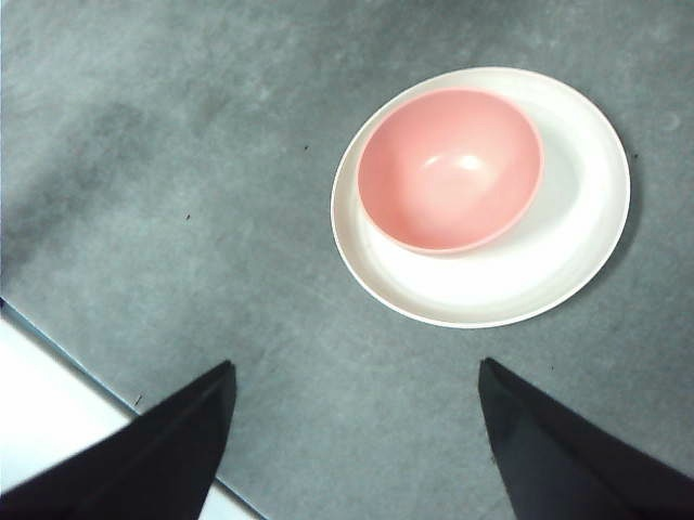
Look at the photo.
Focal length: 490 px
Please compare the point at column 21, row 126 and the point at column 7, row 343 and say which is nearer to the camera.
=> point at column 7, row 343
Say the depth of the point at column 272, row 462. [inches] Digits only.
=> 13.2
distance from camera to the point at column 176, row 157? [inches] Digits only.
=> 18.4
Measured from the camera, is the point at column 47, row 100 farther than the point at column 572, row 315? Answer yes or no.
=> yes
I want to know how far the point at column 21, row 126 is from the point at column 272, row 462. [inches] Digits only.
=> 19.3
Say how far the point at column 304, row 299 is from the point at column 47, row 100. [inches] Digits only.
=> 16.7
Give me the depth of the point at column 304, row 299. [inches] Digits only.
=> 14.8
